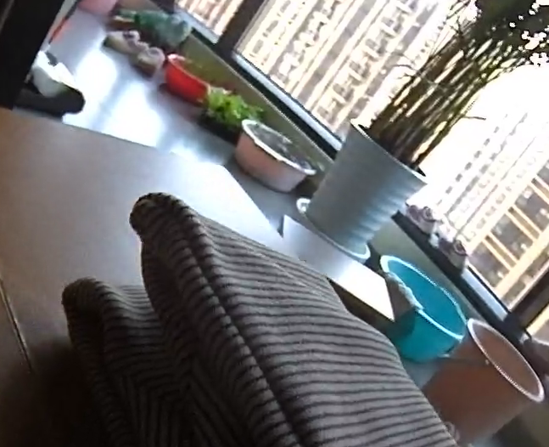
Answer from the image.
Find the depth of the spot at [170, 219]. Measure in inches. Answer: 7.7 inches.
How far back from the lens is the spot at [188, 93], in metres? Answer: 2.807 metres.
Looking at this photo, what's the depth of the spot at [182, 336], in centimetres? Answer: 18.2 centimetres.
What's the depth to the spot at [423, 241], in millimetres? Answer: 2277 millimetres.
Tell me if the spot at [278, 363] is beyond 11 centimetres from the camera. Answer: Yes.
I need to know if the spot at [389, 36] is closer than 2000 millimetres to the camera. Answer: No.
